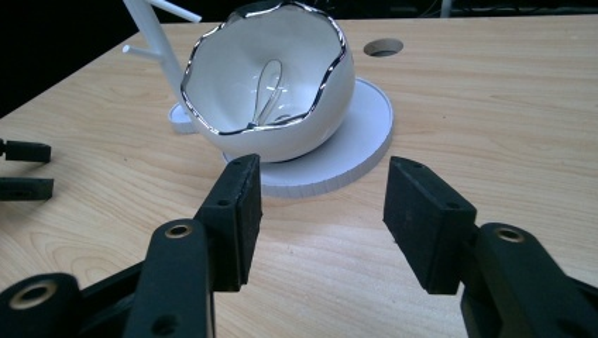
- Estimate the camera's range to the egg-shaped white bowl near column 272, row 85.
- 290 millimetres
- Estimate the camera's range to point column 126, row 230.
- 268 millimetres
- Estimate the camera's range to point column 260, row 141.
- 212 millimetres
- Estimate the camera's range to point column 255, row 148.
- 219 millimetres
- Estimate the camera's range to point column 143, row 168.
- 326 millimetres
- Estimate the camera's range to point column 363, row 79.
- 325 millimetres
